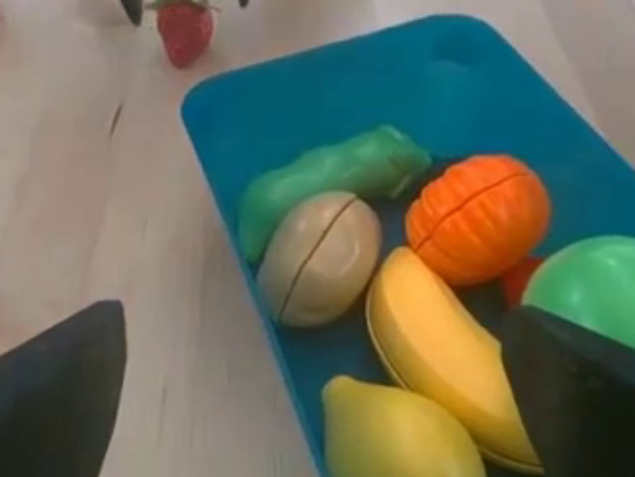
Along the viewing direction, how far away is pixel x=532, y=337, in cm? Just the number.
10.3

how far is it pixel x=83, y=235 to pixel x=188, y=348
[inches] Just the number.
3.2

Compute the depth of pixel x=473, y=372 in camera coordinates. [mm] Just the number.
206

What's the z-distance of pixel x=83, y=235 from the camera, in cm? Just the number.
28.8

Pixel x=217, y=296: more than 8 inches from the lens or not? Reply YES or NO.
YES.

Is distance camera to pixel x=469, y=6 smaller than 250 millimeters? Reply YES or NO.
NO.

